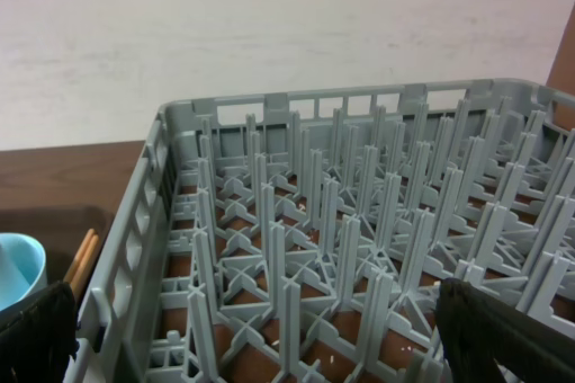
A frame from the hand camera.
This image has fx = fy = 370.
* **the grey rack at pixel [298, 197] axial distance ahead of gripper (centimeters):** 31
* **the grey rack at pixel [298, 197] sideways distance from gripper (centimeters; use signs: + is right):** 6
* **the brown tray at pixel [57, 225] forward separation from the fingertips along the tool axis (centimeters):** 28
* **L/R of the brown tray at pixel [57, 225] w.r.t. gripper:** left
